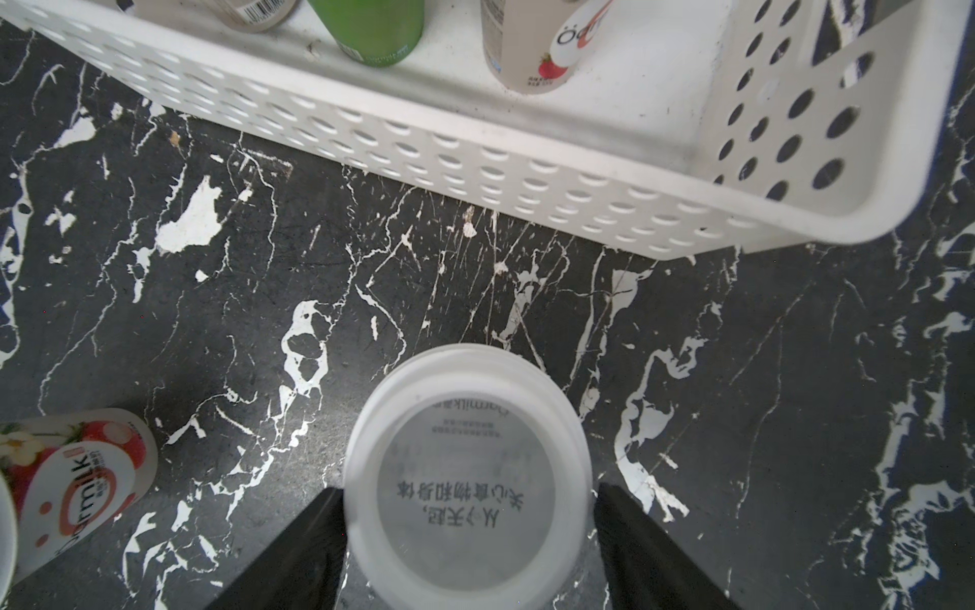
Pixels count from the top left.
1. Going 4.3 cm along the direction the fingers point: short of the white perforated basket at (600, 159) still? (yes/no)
No
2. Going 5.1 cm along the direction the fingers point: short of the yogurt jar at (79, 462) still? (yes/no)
No
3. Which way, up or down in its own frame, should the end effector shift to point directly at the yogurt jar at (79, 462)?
Down
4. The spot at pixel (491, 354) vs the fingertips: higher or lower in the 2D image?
Higher
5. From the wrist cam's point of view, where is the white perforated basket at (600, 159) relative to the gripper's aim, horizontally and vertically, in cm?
Right: 3.1 cm; up: 8.1 cm
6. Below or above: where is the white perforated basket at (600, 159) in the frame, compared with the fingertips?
Above
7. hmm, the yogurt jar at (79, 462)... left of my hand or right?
Left
